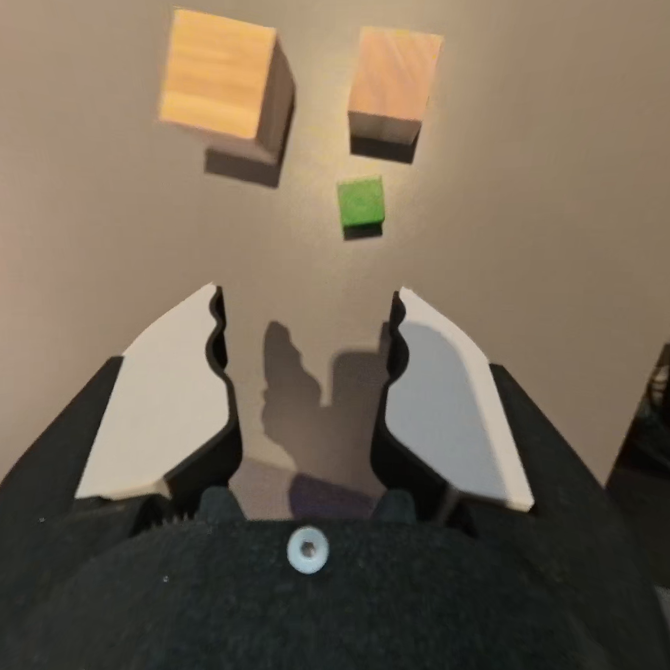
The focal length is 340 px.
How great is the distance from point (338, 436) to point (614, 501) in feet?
0.777

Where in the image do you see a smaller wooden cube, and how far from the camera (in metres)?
[393,82], 0.163 metres

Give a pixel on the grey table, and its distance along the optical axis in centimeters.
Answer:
(37,216), 22.9 centimeters

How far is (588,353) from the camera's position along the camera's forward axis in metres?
0.227

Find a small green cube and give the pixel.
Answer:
(359, 202)

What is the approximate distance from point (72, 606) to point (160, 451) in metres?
0.025

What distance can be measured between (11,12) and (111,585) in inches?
13.50

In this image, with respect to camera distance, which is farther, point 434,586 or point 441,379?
point 441,379

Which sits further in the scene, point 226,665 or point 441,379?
point 441,379

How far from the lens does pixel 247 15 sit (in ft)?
0.628

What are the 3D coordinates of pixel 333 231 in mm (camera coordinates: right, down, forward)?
(-2, -68, 219)

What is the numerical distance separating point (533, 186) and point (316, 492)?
252 mm

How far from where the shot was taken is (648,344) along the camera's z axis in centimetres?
22.4

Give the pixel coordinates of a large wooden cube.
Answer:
[219, 77]

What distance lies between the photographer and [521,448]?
0.073 meters

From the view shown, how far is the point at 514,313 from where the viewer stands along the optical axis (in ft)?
0.736

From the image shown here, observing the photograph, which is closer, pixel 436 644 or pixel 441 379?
pixel 436 644

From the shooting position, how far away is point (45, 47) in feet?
0.661

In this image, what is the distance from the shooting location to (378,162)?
20.7 cm

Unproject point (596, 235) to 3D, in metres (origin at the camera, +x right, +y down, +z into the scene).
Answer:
(0.154, -0.060, 0.211)

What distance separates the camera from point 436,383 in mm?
86
